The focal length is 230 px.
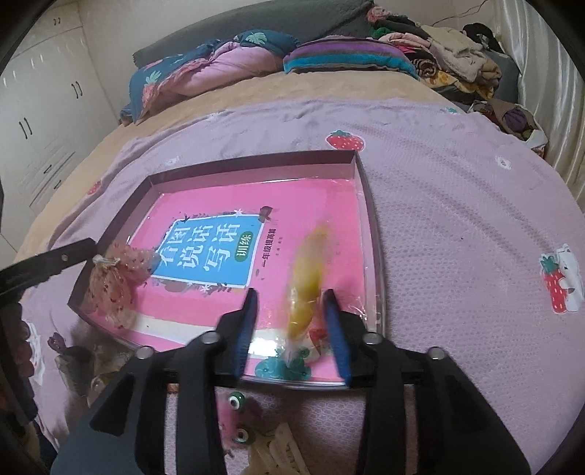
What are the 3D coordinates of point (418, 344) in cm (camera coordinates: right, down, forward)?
(8.9, 7.2, 12.5)

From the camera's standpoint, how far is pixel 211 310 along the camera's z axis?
0.172 meters

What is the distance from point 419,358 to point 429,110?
1.714 feet

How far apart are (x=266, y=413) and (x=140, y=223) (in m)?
0.288

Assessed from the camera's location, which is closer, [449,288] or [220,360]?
[220,360]

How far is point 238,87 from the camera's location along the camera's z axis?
0.810 metres

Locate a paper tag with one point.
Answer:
(278,453)

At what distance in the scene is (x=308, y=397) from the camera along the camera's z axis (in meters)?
0.120

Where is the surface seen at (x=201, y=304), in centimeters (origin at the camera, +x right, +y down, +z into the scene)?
(-7.6, 5.5, 17.6)

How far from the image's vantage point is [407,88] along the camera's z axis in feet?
1.726

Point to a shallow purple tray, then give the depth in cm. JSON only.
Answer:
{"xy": [256, 163], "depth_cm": 26.0}

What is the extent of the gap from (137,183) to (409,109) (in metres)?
0.574

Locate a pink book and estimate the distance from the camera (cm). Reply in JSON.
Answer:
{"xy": [311, 205], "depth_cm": 23.2}

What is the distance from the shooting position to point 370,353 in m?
0.069

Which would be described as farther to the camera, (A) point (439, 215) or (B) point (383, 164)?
(B) point (383, 164)

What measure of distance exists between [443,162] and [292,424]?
0.332 m

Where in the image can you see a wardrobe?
[40,121]

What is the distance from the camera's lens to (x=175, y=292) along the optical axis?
0.187 m

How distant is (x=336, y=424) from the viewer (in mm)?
105

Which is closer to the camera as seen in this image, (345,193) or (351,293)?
(351,293)

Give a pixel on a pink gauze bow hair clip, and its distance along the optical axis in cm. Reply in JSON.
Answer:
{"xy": [117, 278], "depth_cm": 17.5}

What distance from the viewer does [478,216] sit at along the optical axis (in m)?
0.176

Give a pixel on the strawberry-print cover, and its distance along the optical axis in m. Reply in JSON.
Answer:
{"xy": [457, 256], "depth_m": 0.157}
